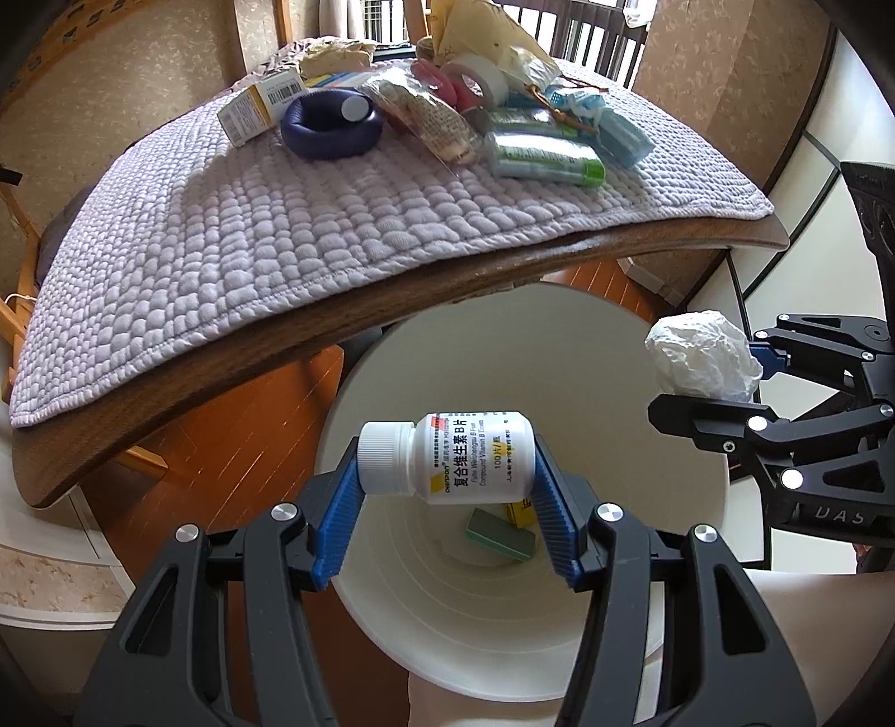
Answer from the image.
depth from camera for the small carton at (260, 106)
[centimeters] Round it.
Its depth is about 15 cm.
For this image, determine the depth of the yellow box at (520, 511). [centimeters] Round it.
It's 39 cm away.
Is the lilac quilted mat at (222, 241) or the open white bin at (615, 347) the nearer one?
The lilac quilted mat is in front.
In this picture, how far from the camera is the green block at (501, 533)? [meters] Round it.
I'd say 0.38 m.
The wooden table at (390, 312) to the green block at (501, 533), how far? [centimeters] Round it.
About 35 cm, straight-line.
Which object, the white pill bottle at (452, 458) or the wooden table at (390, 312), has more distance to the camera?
The wooden table is further away.
